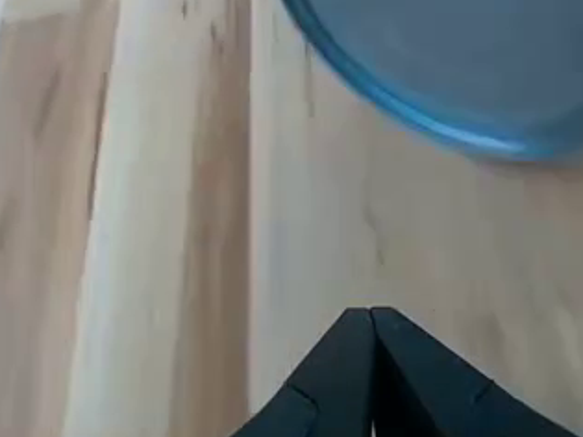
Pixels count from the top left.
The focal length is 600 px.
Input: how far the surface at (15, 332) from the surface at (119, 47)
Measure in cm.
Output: approximately 9.3 cm
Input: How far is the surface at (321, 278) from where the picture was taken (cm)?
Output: approximately 14.5 cm
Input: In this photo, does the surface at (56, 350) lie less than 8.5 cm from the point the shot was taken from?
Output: nope
